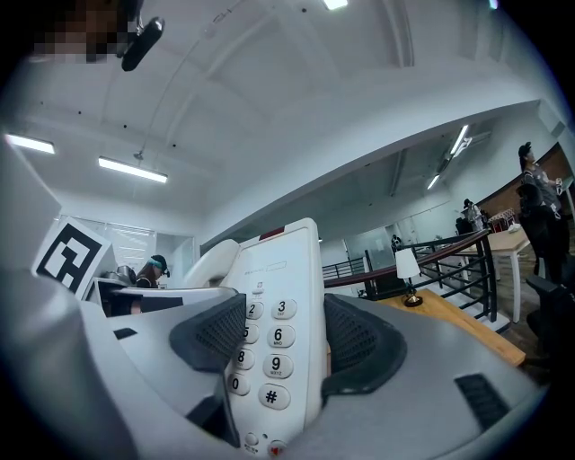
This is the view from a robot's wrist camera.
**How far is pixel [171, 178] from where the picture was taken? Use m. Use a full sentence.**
The estimated depth of pixel [171, 178] from the camera is 2.527 m.

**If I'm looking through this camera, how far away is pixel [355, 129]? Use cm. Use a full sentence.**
From the lens, pixel [355, 129] is about 133.4 cm away.

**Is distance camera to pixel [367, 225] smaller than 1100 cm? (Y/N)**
Y

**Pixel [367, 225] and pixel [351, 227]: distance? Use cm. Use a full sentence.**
Taking depth into account, pixel [367, 225] and pixel [351, 227] are 78.7 cm apart.

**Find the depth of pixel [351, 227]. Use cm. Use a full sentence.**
Pixel [351, 227] lies at roughly 630.9 cm from the camera.

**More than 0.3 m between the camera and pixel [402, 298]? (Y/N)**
Y

